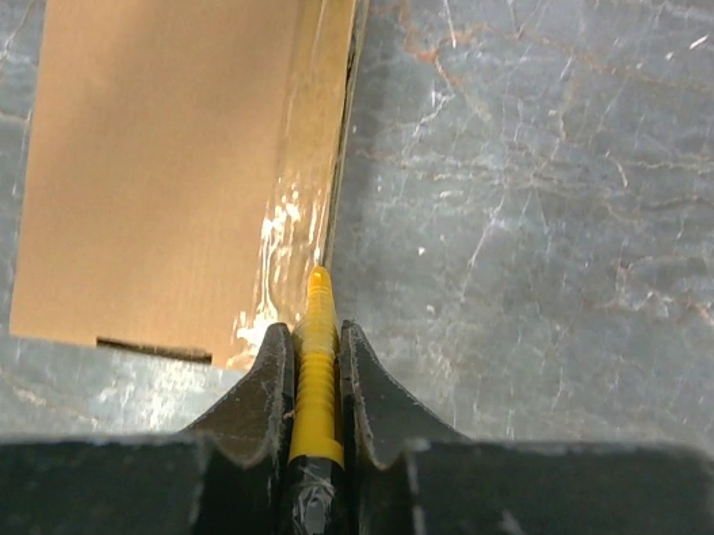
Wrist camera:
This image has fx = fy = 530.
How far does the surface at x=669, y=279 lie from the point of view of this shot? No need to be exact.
Around 24cm.
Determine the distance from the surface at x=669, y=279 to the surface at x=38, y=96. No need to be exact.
Around 28cm.
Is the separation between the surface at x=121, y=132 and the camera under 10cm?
No.
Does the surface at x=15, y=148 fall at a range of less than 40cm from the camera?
Yes.
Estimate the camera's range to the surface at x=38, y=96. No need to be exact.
Around 22cm.
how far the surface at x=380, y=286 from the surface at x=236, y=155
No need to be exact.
Around 9cm.
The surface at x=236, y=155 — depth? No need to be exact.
Around 22cm.
